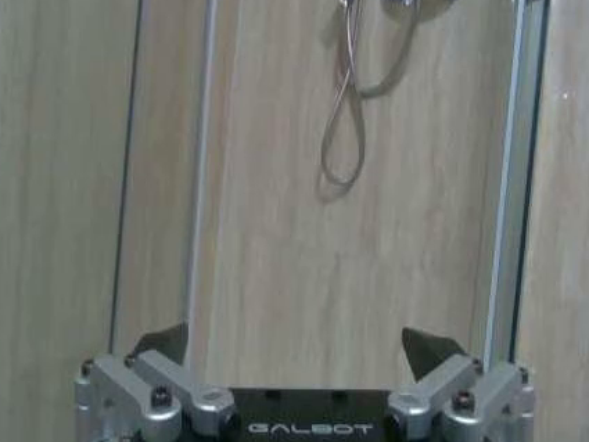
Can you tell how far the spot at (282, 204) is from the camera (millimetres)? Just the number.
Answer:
1278
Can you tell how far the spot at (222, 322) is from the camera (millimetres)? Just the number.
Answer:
1340
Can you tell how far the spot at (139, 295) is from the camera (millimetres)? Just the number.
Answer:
1085
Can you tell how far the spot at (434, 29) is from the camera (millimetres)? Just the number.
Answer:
1141
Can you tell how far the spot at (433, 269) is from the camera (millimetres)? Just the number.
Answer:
1134
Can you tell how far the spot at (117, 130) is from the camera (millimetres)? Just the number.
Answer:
968
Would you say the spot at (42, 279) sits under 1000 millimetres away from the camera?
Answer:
yes
